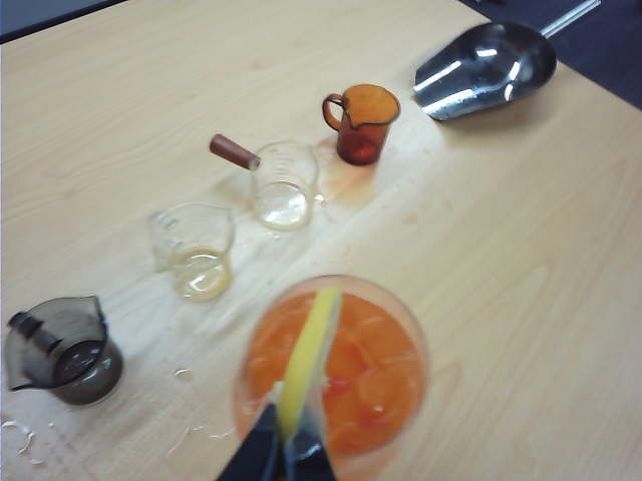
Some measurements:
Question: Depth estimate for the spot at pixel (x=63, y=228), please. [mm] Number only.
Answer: 392

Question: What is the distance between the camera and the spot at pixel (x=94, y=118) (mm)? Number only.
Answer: 465

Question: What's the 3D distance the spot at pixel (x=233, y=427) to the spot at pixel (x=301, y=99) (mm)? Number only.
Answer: 358

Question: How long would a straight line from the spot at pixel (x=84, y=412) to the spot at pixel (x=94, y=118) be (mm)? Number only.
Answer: 293

